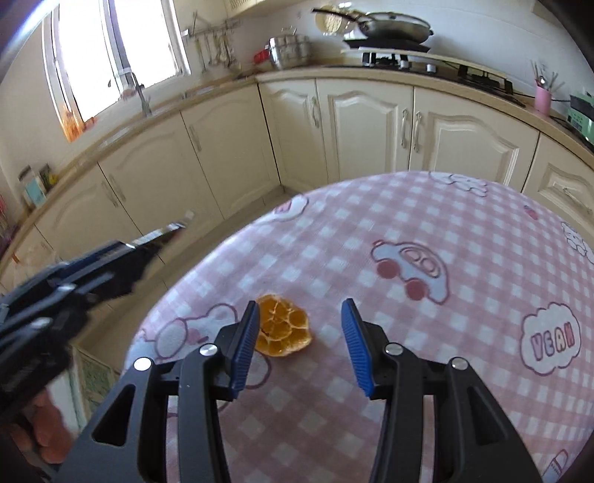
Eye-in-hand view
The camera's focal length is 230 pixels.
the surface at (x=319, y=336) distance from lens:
132 mm
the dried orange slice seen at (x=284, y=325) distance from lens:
132 mm
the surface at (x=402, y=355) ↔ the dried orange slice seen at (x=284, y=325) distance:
77 mm
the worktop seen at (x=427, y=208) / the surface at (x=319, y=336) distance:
153 mm
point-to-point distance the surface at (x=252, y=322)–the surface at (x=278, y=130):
1217 mm
